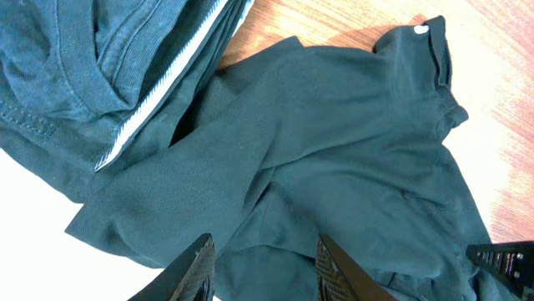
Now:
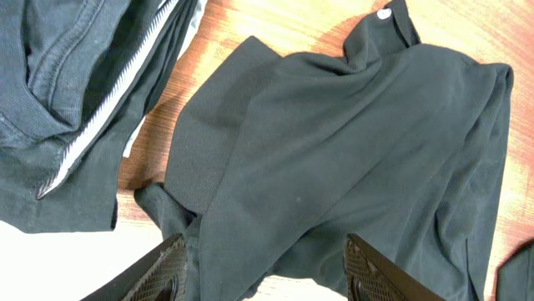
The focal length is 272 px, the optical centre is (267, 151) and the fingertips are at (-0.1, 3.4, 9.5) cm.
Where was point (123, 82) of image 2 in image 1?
[176, 66]
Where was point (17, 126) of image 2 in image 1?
[84, 100]
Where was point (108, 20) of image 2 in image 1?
[174, 4]
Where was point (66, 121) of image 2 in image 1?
[125, 99]
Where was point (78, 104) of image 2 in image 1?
[138, 83]
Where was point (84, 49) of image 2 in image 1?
[150, 30]
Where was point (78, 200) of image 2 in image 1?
[127, 175]
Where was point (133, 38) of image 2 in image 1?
[191, 23]
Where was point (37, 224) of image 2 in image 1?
[88, 195]
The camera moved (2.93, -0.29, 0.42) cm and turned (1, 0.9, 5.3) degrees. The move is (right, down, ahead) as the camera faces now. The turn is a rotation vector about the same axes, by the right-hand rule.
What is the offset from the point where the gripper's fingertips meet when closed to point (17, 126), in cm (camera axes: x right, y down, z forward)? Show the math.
In image 1: (84, 100)
Lens distortion: small
Without the rotation = (84, 100) rotated by (-1, -0.9, -5.3) degrees = (74, 122)
Shift in x = 74 - 17 = 57 px
Pixels from centre = 74 - 267 = -193 px
Depth = (focal length · move right - pixels from centre · move ahead) / shift = (272 · 2.93 - (-193) · 0.42) / 57 = (796.96 - (-81.06)) / 57 = 878.02 / 57 = 15.4 cm
Right of the camera = (x - centre x) · depth / focal length = (17 - 267) · 15.4 / 272 = -14.2 cm
Down from the camera = (y - centre y) · depth / focal length = (126 - 151) · 15.4 / 272 = -1.4 cm
From the fingertips = (right, down, depth) - fingertips = (-14.2, -1.4, 15.4) - (-0.1, 3.4, 9.5) = (-14.1, -4.8, 5.9) cm
Is that point where the fingertips would close? no
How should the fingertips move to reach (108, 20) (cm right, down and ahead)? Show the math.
In image 1: (174, 4)
Lens distortion: small
Without the rotation = (174, 4) rotated by (-1, -0.9, -5.3) degrees = (157, 19)
Shift in x = 157 - 108 = 49 px
Pixels from centre = 157 - 267 = -110 px
Depth = (focal length · move right - pixels from centre · move ahead) / shift = (272 · 2.93 - (-110) · 0.42) / 49 = (796.96 - (-46.2)) / 49 = 843.16 / 49 = 17.2 cm
Right of the camera ≈ -10.2 cm
Down from the camera ≈ -8.4 cm
From the fingertips = (right, down, depth) - fingertips = (-10.2, -8.4, 17.2) - (-0.1, 3.4, 9.5) = (-10.1, -11.8, 7.7) cm
Is that point where the fingertips would close? no
